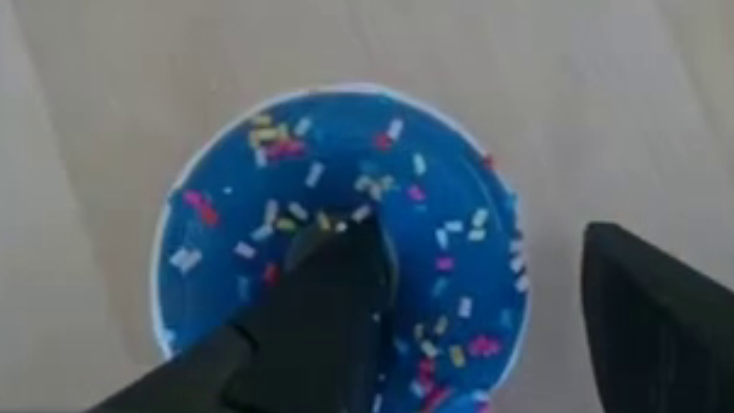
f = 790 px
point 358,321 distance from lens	8.2 centimetres
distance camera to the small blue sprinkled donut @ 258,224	10.1 centimetres
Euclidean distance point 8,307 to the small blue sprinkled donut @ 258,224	4.2 centimetres
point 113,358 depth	11.7 centimetres
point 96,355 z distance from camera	11.7 centimetres
